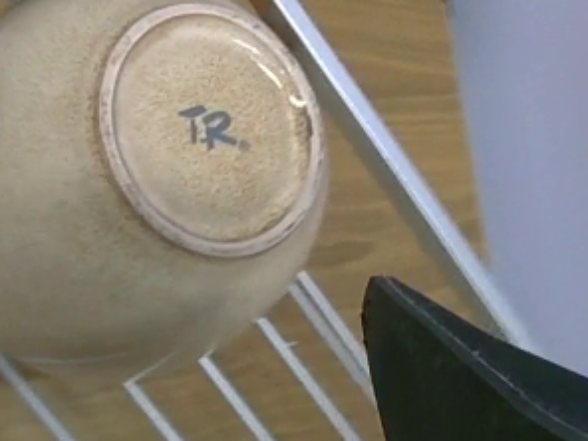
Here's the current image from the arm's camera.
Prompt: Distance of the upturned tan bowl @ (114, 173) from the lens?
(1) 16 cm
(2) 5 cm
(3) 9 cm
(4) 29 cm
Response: 1

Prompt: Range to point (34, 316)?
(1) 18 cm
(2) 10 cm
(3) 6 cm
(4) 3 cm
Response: 1

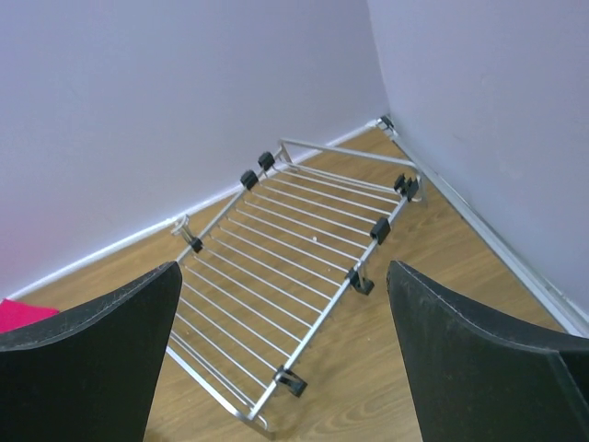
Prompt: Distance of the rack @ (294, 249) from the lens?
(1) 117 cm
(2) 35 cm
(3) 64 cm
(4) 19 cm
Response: 3

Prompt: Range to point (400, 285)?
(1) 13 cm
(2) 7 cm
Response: 1

